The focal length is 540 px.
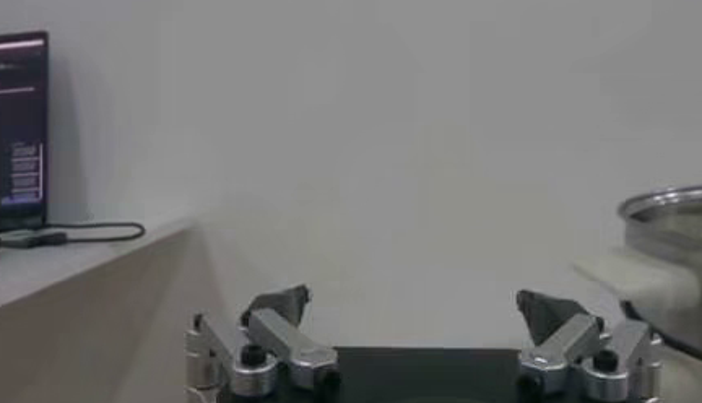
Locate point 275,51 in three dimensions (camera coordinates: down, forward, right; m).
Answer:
(-0.193, 0.686, -0.096)

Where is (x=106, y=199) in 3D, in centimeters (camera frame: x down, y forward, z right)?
(-0.5, 75.9, -33.3)

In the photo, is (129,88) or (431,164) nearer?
(431,164)

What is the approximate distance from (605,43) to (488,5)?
148mm

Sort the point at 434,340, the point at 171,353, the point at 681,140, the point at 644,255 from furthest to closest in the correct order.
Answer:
the point at 171,353 > the point at 434,340 > the point at 681,140 > the point at 644,255

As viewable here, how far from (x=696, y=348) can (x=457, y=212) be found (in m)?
0.386

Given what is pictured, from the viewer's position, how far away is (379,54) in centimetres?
66.1

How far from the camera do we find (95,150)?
2.471ft

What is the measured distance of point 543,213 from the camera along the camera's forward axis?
0.653 metres

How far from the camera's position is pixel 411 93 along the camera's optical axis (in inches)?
25.98

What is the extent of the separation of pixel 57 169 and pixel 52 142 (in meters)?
0.039

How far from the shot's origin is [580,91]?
0.622 metres

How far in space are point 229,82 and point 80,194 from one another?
0.266 metres

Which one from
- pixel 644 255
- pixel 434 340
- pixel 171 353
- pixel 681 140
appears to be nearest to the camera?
pixel 644 255

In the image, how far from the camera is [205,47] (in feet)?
2.307

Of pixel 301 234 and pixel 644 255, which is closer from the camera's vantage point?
pixel 644 255

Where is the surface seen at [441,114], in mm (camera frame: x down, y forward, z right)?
(-109, 657, 113)

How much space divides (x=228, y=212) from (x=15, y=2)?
1.349 ft

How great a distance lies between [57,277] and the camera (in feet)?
1.588

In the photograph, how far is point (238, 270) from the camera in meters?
0.740

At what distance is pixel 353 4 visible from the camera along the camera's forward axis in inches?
25.91

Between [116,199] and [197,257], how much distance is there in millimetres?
138

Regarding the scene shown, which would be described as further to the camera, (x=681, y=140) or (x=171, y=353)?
(x=171, y=353)
